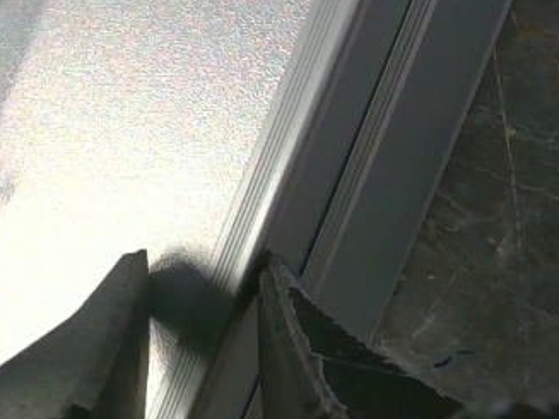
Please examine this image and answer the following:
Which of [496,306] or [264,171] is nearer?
[264,171]

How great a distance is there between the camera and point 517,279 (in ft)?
0.920

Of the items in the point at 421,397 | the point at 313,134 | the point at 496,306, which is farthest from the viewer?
the point at 496,306

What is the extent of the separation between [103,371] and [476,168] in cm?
22.7

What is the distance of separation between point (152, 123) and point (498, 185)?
0.574 feet

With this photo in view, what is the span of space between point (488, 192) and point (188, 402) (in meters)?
0.180

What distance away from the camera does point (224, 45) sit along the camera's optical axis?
144 millimetres

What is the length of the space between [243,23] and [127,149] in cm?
3.5

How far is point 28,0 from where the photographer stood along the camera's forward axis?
161 mm

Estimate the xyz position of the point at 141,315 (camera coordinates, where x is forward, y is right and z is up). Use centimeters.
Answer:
(12.1, -2.3, -1.7)

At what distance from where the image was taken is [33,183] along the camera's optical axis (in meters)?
0.157

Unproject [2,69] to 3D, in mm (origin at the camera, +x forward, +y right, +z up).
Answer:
(162, -63, 32)

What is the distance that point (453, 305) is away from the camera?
0.942ft

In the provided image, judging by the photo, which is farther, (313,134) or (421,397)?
(313,134)

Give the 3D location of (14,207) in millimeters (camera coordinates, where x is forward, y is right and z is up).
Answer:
(158, -58, 0)

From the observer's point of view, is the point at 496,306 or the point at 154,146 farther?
the point at 496,306

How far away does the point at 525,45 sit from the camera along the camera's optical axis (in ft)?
0.940

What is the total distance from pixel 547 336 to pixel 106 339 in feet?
0.711

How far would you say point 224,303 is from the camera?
0.455ft

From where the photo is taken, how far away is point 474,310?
0.934 feet

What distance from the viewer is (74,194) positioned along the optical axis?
0.501 ft

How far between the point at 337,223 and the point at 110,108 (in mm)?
54

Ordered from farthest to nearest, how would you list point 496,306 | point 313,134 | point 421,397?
1. point 496,306
2. point 313,134
3. point 421,397
